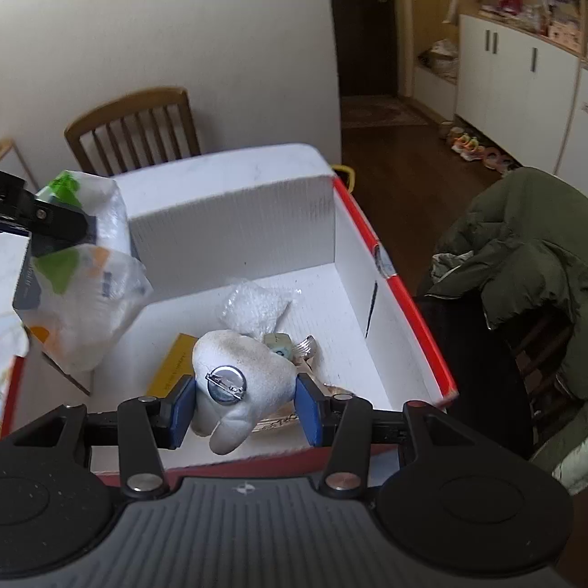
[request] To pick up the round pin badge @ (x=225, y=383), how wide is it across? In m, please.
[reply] approx. 0.015m
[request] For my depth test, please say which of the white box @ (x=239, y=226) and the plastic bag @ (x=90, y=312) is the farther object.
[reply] the white box
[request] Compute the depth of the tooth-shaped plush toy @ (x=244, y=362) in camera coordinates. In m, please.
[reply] approx. 0.136m
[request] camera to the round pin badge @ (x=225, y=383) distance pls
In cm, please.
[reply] approx. 13.1cm
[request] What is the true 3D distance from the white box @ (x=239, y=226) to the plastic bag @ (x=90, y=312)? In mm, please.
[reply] approx. 170mm
